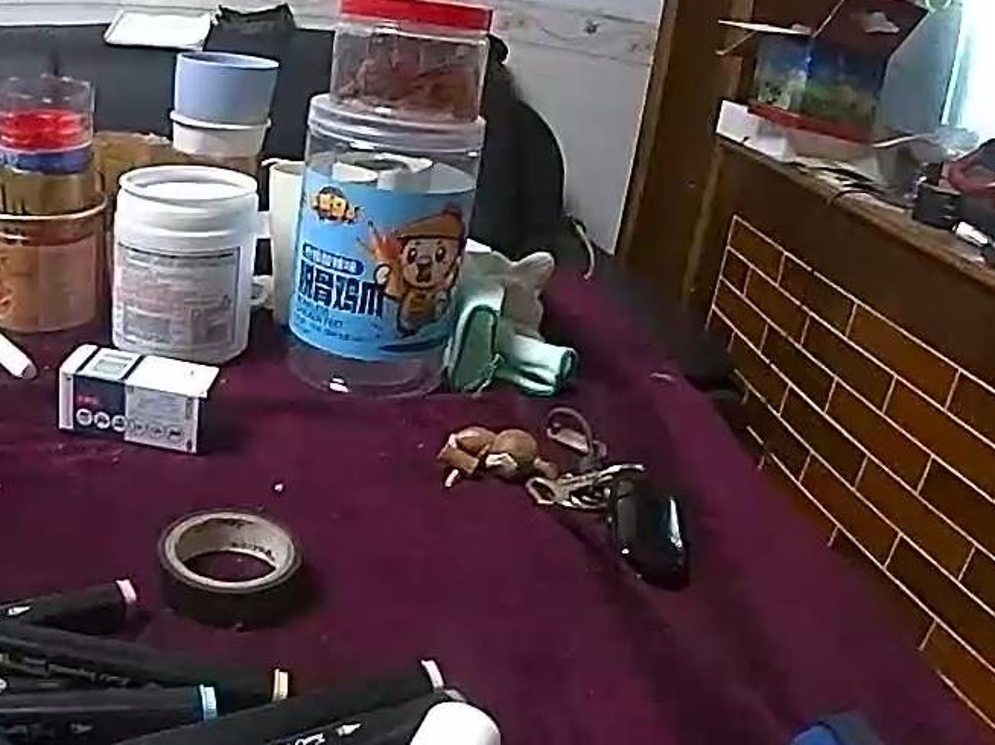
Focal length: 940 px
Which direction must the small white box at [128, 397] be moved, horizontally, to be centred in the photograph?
right
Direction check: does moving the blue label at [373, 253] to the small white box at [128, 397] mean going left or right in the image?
left
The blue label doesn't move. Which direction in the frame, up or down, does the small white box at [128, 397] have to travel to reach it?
up
